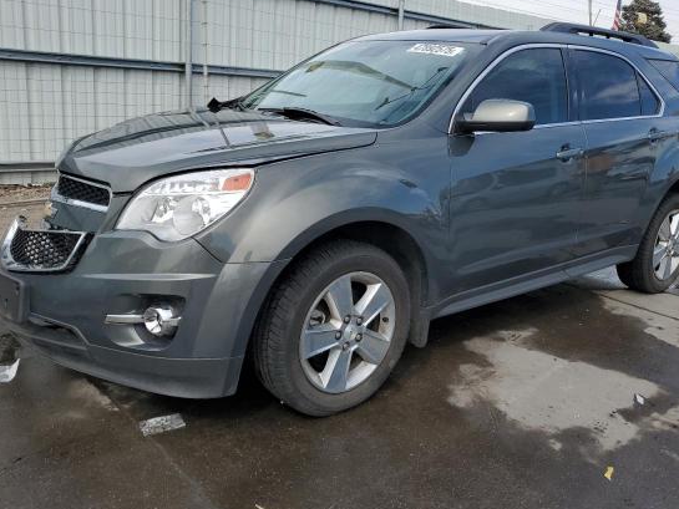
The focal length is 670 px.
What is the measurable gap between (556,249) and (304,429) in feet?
6.33

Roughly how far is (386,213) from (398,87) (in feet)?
2.94

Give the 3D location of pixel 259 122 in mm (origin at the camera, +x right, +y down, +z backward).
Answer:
(-390, -647, -3250)

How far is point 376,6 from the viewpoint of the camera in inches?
411

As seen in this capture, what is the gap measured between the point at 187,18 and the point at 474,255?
6407mm

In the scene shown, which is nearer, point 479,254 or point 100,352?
point 100,352

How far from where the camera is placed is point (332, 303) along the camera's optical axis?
286 cm

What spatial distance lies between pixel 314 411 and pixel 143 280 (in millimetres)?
971

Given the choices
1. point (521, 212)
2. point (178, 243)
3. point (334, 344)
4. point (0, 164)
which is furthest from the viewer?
point (0, 164)

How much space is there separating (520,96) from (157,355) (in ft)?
7.90

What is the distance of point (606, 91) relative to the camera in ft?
13.9

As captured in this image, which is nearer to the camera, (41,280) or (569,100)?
(41,280)

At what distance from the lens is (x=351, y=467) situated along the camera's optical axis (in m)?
2.68

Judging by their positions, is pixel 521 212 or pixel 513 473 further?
pixel 521 212

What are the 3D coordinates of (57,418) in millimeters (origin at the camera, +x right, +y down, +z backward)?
(-1226, 716, -2936)

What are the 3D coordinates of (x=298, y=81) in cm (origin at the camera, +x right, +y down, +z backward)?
(-25, -106, -406)

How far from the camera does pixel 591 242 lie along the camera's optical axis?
165 inches

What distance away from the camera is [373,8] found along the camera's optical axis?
10435 millimetres

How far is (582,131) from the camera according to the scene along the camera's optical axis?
3.94m

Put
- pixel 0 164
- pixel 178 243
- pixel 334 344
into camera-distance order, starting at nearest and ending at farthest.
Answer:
pixel 178 243 < pixel 334 344 < pixel 0 164

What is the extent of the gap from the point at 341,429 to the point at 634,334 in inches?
93.2

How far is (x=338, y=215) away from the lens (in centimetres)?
273

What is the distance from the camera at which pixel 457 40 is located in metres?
3.70
